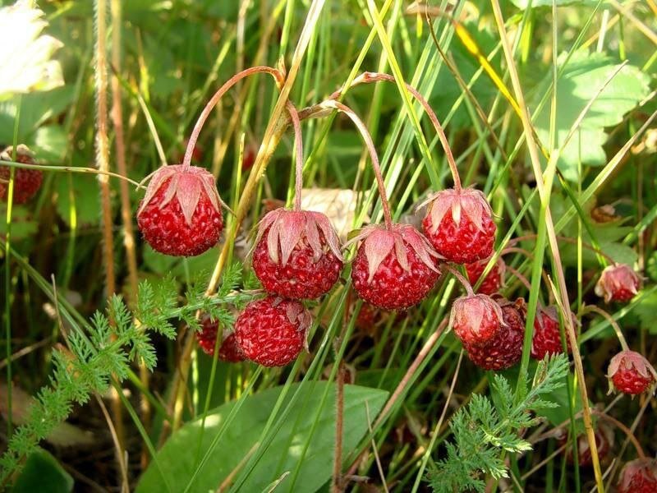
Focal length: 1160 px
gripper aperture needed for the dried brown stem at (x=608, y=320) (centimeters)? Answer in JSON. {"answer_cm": 0.1}
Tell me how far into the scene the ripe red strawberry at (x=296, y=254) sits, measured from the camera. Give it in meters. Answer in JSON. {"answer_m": 0.181}
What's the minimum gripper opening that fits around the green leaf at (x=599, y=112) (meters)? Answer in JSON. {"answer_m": 0.024}
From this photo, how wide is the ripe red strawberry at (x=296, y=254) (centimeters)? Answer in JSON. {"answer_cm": 1.4}
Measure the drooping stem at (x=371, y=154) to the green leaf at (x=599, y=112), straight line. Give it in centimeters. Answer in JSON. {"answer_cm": 7.1}
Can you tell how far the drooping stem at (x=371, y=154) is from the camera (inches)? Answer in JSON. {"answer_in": 7.2}
